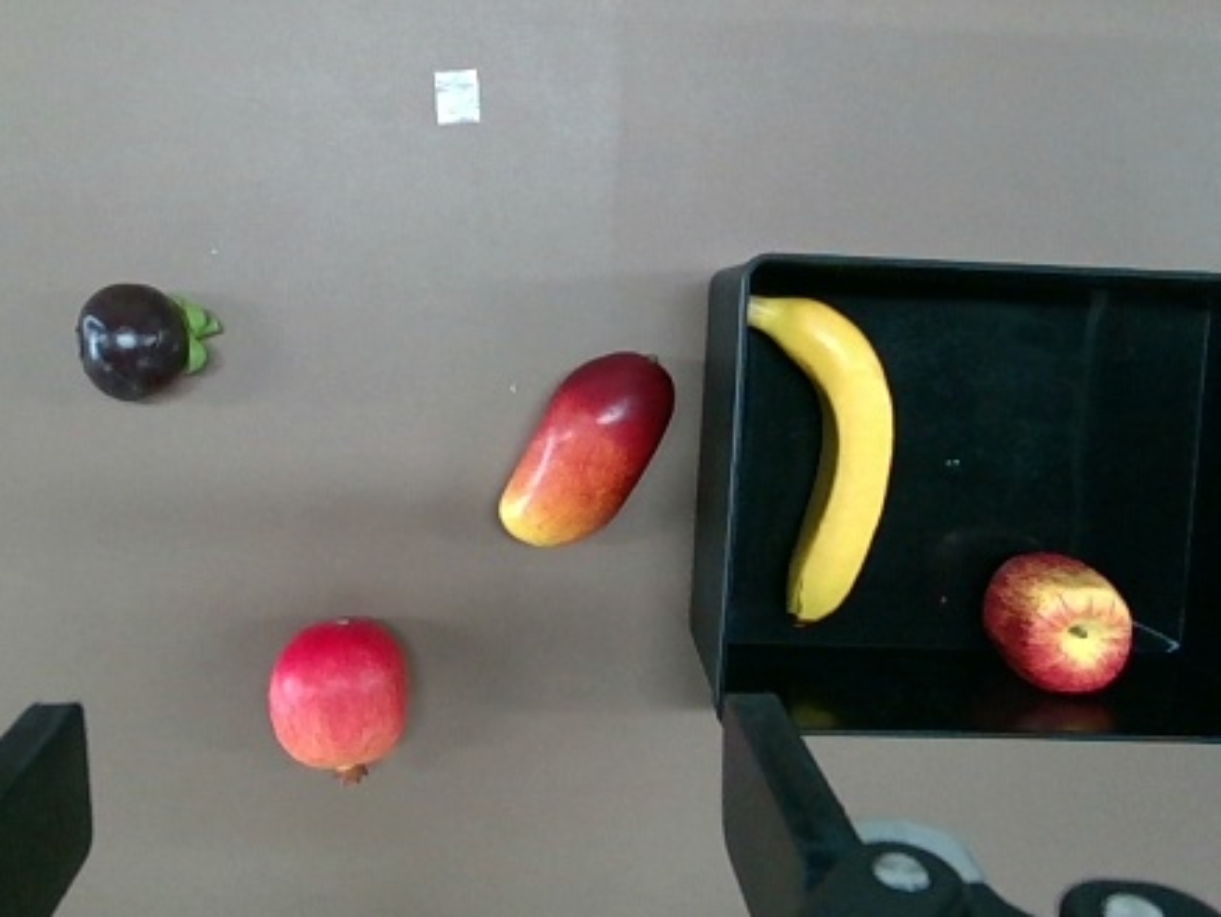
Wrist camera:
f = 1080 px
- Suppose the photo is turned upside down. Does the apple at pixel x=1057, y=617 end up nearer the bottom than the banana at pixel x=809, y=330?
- No.
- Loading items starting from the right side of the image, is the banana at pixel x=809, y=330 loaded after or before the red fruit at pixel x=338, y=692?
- Before.
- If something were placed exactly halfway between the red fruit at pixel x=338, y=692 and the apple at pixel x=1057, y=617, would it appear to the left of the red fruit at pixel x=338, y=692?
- No.
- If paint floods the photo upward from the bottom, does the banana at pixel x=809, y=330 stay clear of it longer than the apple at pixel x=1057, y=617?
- Yes.
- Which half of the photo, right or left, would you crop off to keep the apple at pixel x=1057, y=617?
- Left.
